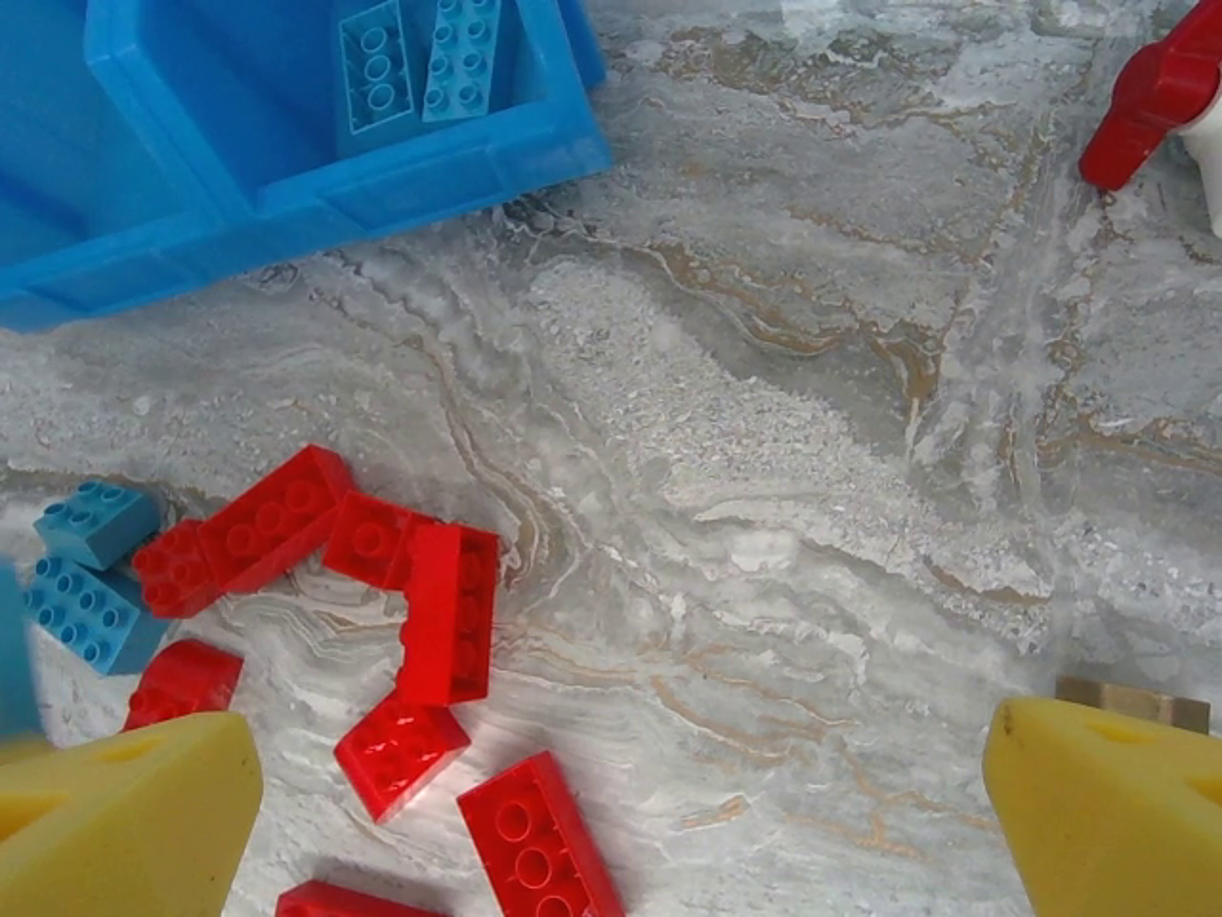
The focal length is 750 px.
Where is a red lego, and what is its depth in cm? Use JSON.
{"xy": [541, 858], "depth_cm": 25.1}
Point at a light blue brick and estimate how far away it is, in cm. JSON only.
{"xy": [472, 65], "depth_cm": 32.1}
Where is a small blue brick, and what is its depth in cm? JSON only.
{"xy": [90, 530], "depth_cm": 31.6}
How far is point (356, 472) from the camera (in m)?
0.323
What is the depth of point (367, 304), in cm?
34.1
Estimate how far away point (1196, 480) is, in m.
0.238
